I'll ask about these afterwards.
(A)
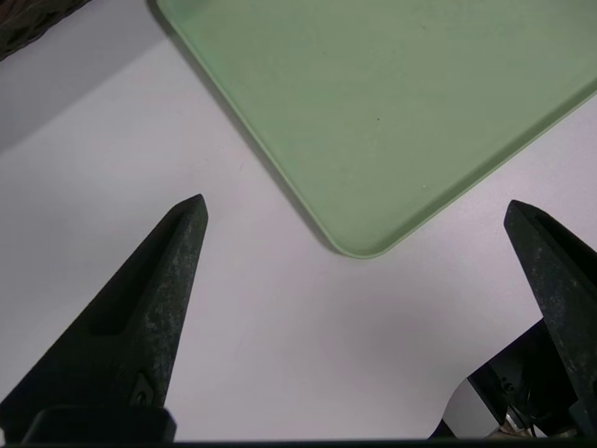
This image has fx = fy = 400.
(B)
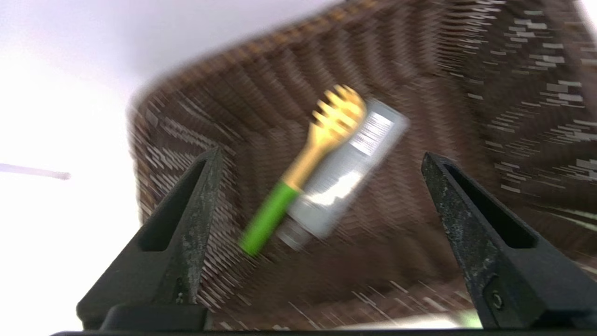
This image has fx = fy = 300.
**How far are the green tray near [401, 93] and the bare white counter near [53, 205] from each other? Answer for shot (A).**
The vector from the green tray near [401, 93] to the bare white counter near [53, 205] has a length of 10.9 inches.

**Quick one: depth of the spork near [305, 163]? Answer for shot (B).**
The camera is separated from the spork near [305, 163] by 10.4 inches.

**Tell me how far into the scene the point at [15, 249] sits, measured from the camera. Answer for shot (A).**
The camera is separated from the point at [15, 249] by 12.2 inches.

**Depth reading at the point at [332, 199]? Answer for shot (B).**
In camera coordinates, the point at [332, 199] has a depth of 10.2 inches.

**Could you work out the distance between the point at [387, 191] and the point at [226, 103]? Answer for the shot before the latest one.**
The distance separating the point at [387, 191] and the point at [226, 103] is roughly 5.6 inches.

